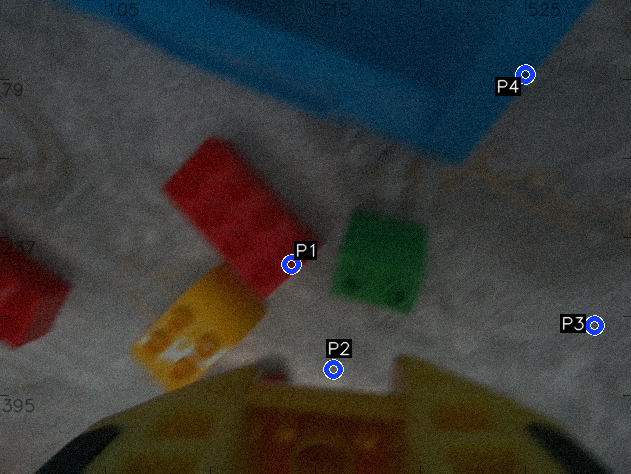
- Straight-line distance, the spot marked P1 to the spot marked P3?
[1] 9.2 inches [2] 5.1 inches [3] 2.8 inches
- 2
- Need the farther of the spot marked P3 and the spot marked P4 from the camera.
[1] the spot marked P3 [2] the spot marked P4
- 1
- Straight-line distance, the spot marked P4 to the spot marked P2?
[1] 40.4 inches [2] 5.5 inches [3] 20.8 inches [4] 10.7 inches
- 2
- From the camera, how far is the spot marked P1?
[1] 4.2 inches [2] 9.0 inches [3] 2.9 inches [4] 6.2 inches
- 4
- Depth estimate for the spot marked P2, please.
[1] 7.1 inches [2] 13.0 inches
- 1
